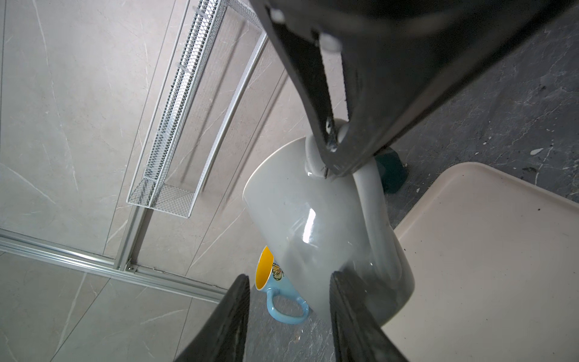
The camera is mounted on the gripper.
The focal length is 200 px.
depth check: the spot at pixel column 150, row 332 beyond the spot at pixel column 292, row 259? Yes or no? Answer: yes
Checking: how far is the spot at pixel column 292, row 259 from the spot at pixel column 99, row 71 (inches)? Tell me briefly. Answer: About 24.3 in apart.
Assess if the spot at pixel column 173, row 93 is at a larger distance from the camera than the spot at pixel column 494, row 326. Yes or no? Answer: yes
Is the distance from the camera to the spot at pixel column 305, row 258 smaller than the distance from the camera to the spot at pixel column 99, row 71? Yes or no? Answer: yes
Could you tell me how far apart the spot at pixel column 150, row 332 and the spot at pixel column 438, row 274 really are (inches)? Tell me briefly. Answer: Just about 29.4 in.
